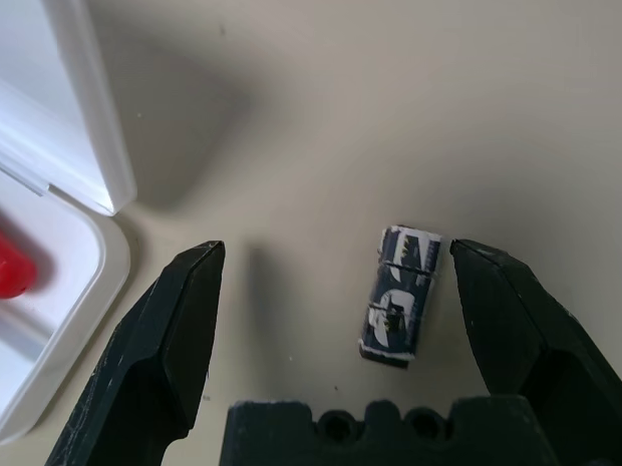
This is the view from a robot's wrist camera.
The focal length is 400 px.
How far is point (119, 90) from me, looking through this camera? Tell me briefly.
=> Depth: 14.7 centimeters.
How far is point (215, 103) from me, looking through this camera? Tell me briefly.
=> Depth: 14.6 centimeters.
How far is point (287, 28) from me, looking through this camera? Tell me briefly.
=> Depth: 14.8 centimeters.
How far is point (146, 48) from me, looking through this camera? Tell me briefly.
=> Depth: 14.9 centimeters.
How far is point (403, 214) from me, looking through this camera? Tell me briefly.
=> Depth: 13.6 centimeters.
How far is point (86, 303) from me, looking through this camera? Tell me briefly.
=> Depth: 13.1 centimeters.
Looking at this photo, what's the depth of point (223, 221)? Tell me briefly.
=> Roughly 13.9 centimeters from the viewpoint.
